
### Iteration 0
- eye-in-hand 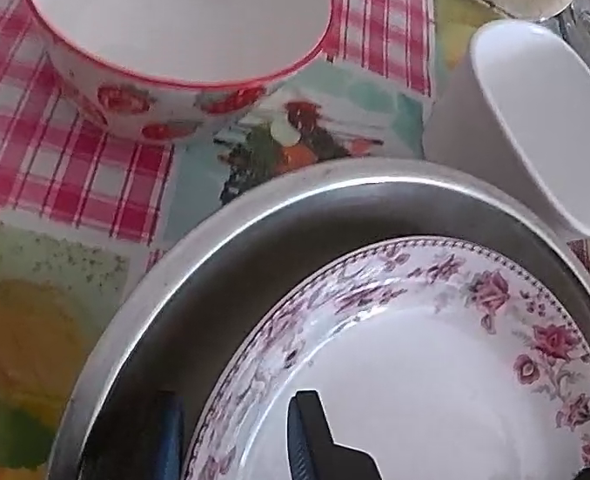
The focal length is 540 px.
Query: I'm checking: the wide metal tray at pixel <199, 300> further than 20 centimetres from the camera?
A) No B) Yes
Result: A)

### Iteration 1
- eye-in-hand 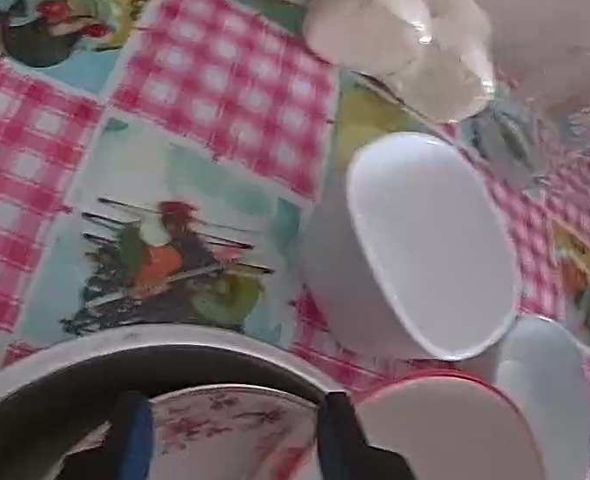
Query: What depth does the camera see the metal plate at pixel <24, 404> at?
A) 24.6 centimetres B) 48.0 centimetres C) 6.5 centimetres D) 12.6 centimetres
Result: D)
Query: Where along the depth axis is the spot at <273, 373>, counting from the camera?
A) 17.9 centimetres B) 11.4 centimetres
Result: A)
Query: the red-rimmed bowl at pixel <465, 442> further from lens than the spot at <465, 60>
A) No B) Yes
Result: A)
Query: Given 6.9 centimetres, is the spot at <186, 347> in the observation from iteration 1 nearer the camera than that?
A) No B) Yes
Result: A)

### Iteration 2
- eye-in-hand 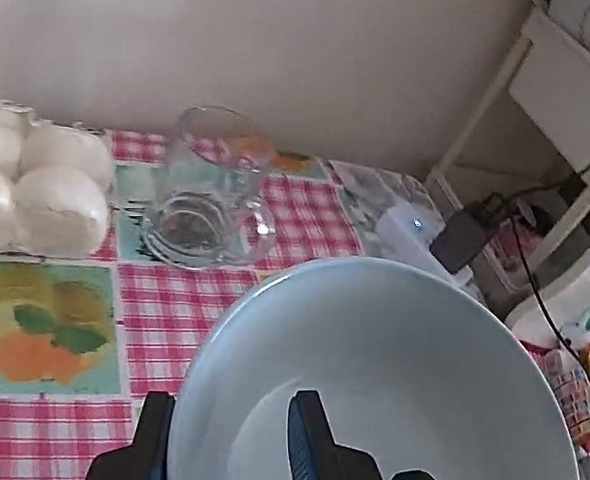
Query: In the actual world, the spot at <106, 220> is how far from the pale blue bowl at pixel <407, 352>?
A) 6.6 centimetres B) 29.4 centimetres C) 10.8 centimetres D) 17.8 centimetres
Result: B)
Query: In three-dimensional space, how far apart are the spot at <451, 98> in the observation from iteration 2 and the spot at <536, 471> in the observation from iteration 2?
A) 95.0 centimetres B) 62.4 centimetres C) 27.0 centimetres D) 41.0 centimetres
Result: B)
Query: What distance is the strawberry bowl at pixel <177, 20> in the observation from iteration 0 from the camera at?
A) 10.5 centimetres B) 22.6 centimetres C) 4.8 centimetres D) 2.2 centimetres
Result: B)
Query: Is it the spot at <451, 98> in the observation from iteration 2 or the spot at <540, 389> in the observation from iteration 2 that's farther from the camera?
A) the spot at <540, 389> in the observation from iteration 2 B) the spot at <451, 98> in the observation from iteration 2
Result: B)
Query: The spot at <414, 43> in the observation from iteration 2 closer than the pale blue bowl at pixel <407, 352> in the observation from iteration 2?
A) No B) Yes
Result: A)
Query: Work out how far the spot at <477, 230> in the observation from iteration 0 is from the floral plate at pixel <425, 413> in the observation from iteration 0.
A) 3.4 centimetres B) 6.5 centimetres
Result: B)
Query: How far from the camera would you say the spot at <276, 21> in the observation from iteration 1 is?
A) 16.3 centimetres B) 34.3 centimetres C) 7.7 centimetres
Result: B)
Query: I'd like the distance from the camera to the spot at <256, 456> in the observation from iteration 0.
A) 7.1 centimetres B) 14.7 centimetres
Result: B)
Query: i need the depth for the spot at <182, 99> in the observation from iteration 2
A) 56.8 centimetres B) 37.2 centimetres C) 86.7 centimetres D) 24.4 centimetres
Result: A)
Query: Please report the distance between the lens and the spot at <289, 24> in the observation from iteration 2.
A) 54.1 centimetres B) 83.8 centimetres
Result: A)
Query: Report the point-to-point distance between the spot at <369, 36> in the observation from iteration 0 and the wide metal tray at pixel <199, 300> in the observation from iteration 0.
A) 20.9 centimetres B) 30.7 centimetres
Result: A)
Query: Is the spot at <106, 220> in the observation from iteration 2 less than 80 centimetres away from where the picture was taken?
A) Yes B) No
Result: A)
